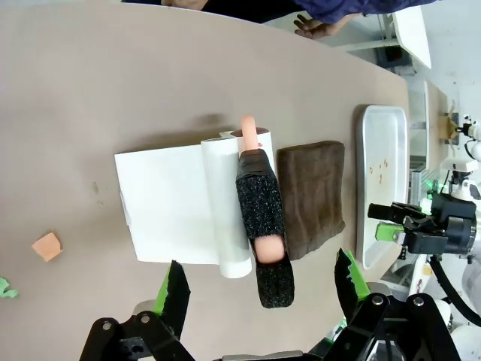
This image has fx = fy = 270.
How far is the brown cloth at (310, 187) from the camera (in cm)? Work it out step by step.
True size ≈ 16.8 cm
Opposite edges: (310, 144), (311, 251)
Size in pixels = √((311 - 310)² + (251 - 144)²) = 107 px
Depth = focal length × true size / size in pixels = 270 × 16.8 / 107 = 42.4 cm
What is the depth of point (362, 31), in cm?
193.5
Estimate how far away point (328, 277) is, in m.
0.50
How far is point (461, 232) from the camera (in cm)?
29.1
